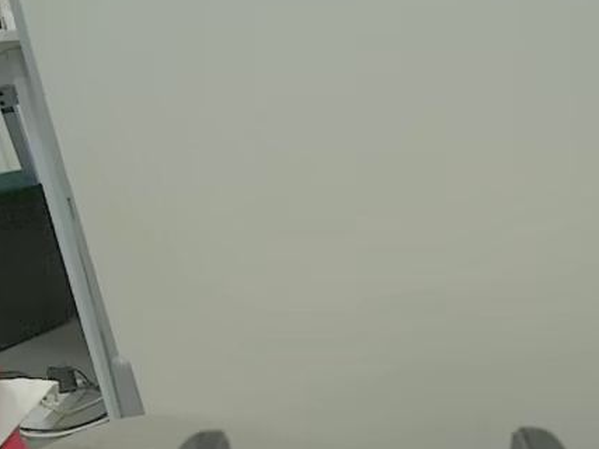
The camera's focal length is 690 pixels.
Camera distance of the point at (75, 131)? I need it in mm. Roughly 1107 millimeters.
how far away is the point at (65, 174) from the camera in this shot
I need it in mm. Roughly 1146 millimeters.
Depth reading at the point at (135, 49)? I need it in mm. Roughly 987 millimeters.
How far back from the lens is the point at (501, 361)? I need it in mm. Roughly 743 millimeters.
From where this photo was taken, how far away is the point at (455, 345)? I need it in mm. Roughly 777 millimeters.
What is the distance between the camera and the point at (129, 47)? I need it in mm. Roughly 993 millimeters.
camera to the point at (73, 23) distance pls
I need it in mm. Roughly 1051 millimeters.
